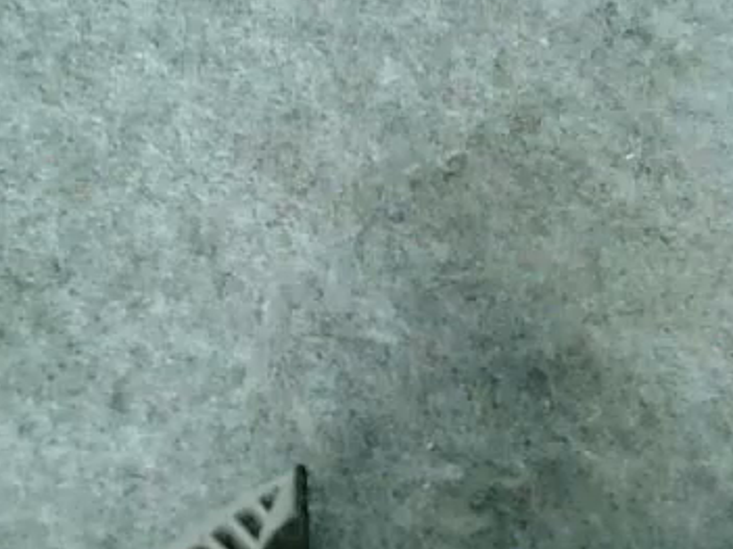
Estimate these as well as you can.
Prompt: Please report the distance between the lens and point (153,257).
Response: The distance between the lens and point (153,257) is 0.166 m.

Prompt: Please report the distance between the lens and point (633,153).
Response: From the viewpoint of this photo, point (633,153) is 0.196 m away.

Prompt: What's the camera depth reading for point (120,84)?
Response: Point (120,84) is at a depth of 0.176 m.

